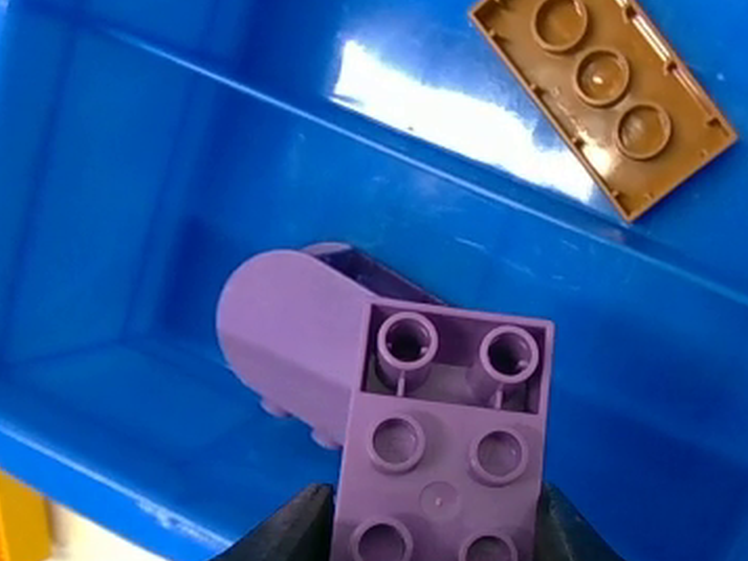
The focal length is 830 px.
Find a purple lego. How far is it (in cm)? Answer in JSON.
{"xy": [436, 509], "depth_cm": 12.6}
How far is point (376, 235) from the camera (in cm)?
22.5
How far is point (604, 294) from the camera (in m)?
0.21
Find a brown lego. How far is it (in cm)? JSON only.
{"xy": [604, 72], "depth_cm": 19.5}
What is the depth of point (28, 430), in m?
0.17
